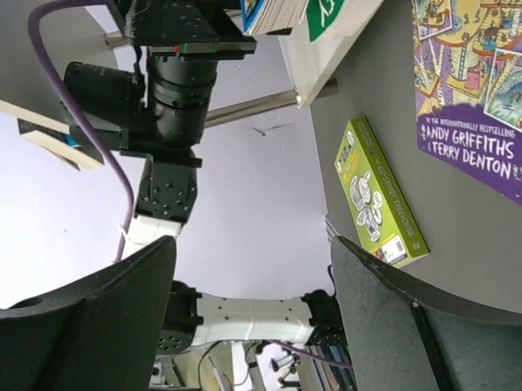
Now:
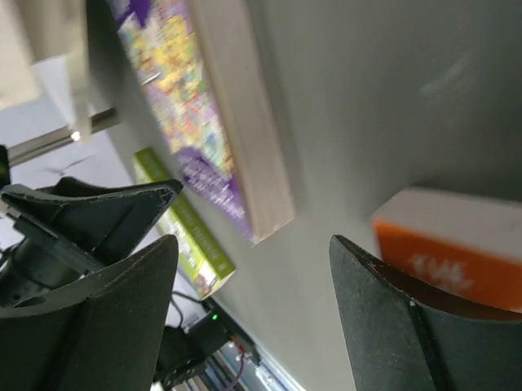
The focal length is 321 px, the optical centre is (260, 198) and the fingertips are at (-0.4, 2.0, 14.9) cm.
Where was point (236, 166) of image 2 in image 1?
out of view
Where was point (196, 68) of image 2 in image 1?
out of view
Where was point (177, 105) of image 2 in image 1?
[465, 59]
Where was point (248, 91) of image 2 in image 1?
out of view
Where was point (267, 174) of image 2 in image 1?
out of view
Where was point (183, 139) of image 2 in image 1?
[450, 97]
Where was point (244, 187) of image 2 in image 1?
out of view
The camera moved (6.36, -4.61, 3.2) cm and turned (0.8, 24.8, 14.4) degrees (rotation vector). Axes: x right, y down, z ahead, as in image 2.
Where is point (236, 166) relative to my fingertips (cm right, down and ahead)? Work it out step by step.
Same point in image 1: out of view, so can't triangulate
Estimated depth ≈ 16.8 cm
Right of the camera = (x − centre x) × depth ÷ focal length = (236 − 260) × 16.8 ÷ 321 = -1.3 cm
Down from the camera = (y − centre y) × depth ÷ focal length = (166 − 198) × 16.8 ÷ 321 = -1.7 cm
From the fingertips = (right, down, depth) − fingertips = (-1.3, -1.7, 16.8) − (-0.4, 2.0, 14.9) = (-0.9, -3.7, 1.9) cm
If I closed now, would that point be between the fingertips? no
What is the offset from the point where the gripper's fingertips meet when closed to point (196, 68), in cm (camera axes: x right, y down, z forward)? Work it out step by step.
Same point in image 1: out of view, so can't triangulate
Estimated depth ≈ 15.6 cm
Right of the camera = (x − centre x) × depth ÷ focal length = (196 − 260) × 15.6 ÷ 321 = -3.1 cm
Down from the camera = (y − centre y) × depth ÷ focal length = (68 − 198) × 15.6 ÷ 321 = -6.3 cm
From the fingertips = (right, down, depth) − fingertips = (-3.1, -6.3, 15.6) − (-0.4, 2.0, 14.9) = (-2.7, -8.3, 0.7) cm
If I closed now, would that point be between the fingertips? no
